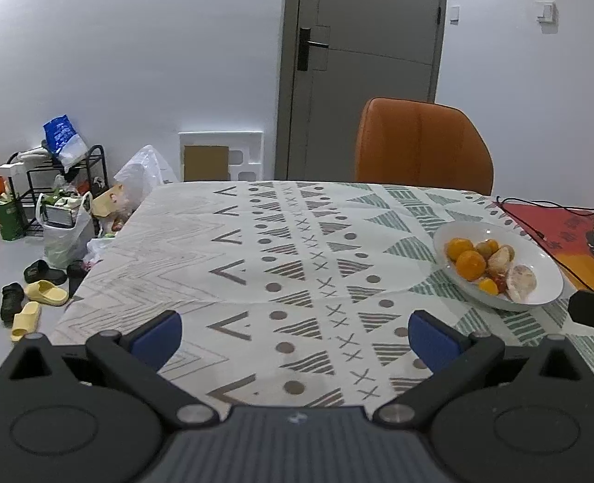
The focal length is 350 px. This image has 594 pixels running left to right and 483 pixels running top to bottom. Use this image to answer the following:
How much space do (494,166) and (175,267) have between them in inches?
55.84

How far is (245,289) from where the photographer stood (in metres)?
0.392

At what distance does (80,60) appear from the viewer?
4.721 feet

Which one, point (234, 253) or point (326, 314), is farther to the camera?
point (234, 253)

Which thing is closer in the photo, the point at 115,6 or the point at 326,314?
the point at 326,314

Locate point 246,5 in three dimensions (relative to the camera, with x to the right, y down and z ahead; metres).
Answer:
(-0.256, -1.197, 1.443)

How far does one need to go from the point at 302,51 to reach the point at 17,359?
72.58 inches

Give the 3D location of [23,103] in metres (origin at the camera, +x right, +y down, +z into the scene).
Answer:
(-1.667, -0.821, 1.474)

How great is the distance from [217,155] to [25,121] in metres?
1.298

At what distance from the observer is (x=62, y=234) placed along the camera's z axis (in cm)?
144.1

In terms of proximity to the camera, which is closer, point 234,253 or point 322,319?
point 322,319

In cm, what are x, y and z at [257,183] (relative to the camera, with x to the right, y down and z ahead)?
(-7.7, -11.3, 66.6)

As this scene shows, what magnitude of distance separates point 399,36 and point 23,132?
7.588 ft

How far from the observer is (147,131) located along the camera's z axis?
171.5 centimetres

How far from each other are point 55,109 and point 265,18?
51.77 inches

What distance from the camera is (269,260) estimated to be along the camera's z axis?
0.436m

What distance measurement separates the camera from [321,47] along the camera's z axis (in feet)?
5.236

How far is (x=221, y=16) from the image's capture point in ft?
4.784

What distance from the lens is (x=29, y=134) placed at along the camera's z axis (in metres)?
1.576

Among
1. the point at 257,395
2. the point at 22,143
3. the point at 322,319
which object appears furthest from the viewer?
the point at 22,143

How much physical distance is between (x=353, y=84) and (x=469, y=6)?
2.592 ft

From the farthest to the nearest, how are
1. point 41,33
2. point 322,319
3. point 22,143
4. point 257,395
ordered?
point 22,143 → point 41,33 → point 322,319 → point 257,395

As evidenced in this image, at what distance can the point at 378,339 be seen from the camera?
0.339 metres
